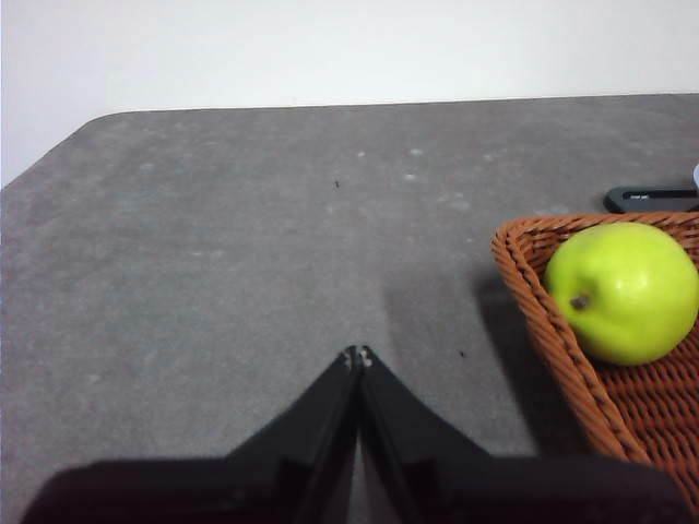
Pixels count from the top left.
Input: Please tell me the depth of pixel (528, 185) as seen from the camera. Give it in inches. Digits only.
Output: 19.5
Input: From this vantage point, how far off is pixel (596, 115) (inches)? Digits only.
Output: 26.5
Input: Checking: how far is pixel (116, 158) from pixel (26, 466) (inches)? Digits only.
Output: 16.4
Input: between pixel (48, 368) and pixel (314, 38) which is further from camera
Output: pixel (314, 38)
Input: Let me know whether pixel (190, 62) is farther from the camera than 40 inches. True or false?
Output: false
